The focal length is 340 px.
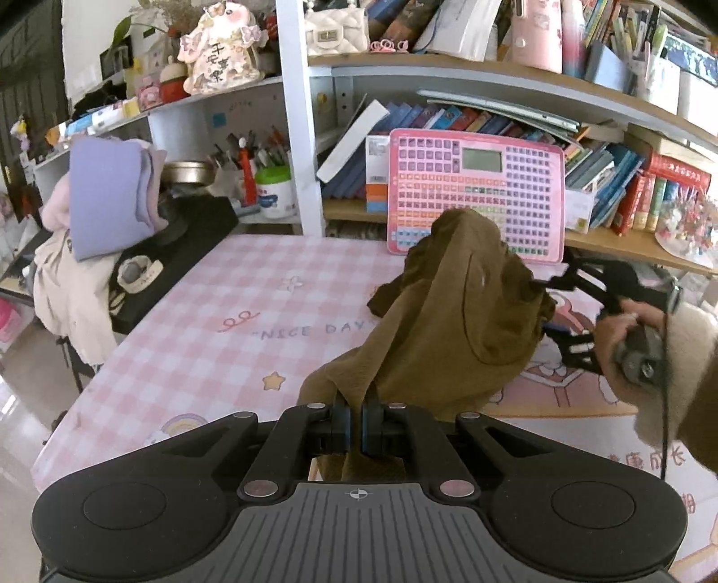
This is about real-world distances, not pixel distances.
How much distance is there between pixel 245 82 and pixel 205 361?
466 millimetres

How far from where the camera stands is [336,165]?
51.8cm

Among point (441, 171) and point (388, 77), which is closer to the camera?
point (441, 171)

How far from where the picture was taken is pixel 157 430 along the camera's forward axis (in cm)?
29.8

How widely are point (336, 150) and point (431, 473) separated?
532mm

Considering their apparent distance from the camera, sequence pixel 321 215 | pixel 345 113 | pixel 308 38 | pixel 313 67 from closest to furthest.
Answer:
1. pixel 308 38
2. pixel 313 67
3. pixel 321 215
4. pixel 345 113

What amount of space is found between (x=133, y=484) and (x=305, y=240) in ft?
1.919

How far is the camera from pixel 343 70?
1.726 ft

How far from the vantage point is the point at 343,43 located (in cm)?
40.7

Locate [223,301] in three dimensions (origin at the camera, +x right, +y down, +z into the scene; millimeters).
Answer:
(-204, -12, 473)

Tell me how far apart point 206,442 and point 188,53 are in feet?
2.117

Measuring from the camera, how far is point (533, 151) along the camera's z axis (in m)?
0.476

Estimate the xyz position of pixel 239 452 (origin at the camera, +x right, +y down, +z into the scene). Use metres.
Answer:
(-0.031, 0.037, 0.077)

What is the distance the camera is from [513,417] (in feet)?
0.988

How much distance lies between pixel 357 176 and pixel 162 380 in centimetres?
49.3

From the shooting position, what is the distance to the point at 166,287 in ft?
1.627

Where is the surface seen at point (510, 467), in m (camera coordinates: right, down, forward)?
(0.034, 0.035, 0.064)

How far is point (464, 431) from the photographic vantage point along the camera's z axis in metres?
0.086

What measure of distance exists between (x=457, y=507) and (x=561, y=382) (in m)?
0.349

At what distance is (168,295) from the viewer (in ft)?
1.617

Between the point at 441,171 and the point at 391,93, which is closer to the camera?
the point at 441,171

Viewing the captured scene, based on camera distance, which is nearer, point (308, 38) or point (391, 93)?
point (308, 38)

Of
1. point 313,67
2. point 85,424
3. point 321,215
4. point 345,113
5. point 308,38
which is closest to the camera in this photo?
point 85,424
